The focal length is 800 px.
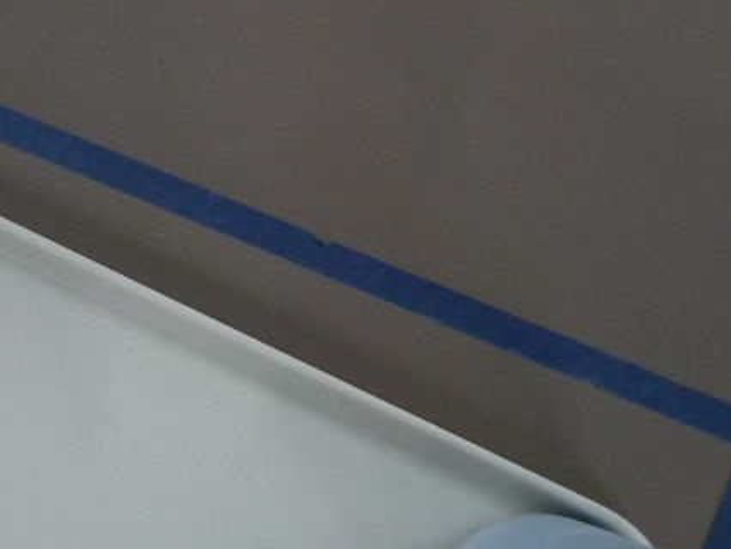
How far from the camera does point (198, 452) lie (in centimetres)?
21.7

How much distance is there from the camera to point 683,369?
22.1 centimetres

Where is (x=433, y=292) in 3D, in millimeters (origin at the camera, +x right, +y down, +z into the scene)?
(19, 5, 223)

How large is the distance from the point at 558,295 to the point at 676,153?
5.1cm

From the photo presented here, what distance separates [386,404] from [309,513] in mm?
37

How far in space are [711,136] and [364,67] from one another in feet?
0.320

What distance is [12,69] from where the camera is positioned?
0.228 metres

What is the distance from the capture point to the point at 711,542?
21.7 cm

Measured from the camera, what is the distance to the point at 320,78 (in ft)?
0.748

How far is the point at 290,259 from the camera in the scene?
0.224 metres

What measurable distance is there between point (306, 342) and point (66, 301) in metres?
0.068

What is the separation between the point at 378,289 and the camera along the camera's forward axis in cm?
22.3

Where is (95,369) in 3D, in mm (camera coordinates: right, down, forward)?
(-75, 27, 219)

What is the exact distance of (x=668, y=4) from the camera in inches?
9.03

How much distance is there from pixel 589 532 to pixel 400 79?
0.426 feet

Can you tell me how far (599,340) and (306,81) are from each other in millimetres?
109

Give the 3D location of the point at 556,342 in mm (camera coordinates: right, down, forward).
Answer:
(53, 19, 222)

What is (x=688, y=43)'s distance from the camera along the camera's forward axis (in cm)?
22.8
